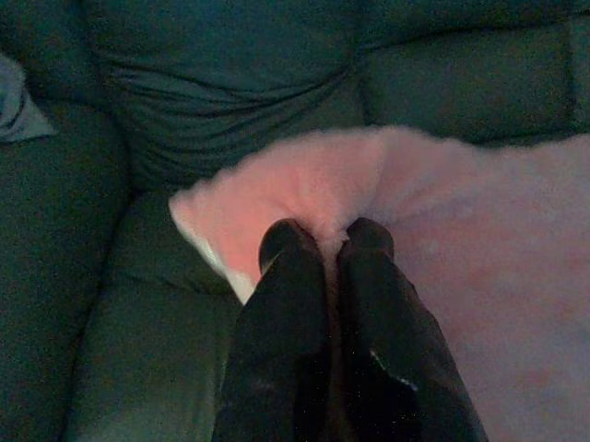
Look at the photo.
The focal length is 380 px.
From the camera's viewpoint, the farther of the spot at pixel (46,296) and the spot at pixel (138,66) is the spot at pixel (138,66).
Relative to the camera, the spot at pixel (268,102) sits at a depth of 718 millimetres.
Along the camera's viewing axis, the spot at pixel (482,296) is 100 millimetres out.
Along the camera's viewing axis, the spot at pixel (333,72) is 765 millimetres out.
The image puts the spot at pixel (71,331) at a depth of 413 millimetres.
